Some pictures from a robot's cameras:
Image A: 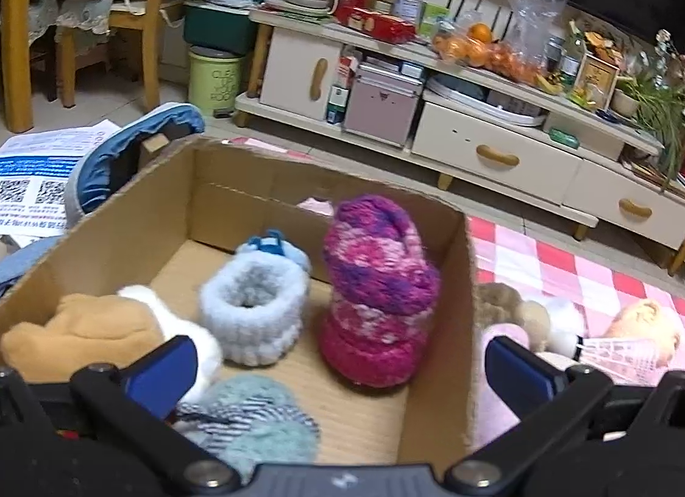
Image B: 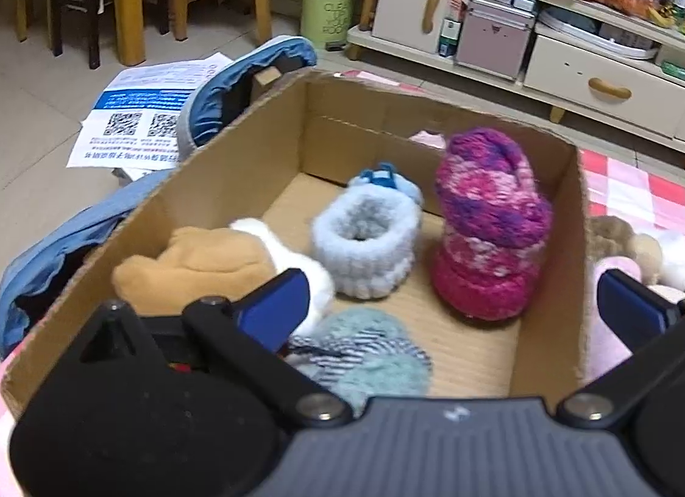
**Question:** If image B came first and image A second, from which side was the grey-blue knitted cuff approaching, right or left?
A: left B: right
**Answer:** B

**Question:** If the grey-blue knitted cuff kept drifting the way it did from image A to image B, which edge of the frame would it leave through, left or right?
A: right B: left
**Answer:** A

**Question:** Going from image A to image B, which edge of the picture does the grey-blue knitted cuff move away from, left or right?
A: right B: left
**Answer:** B

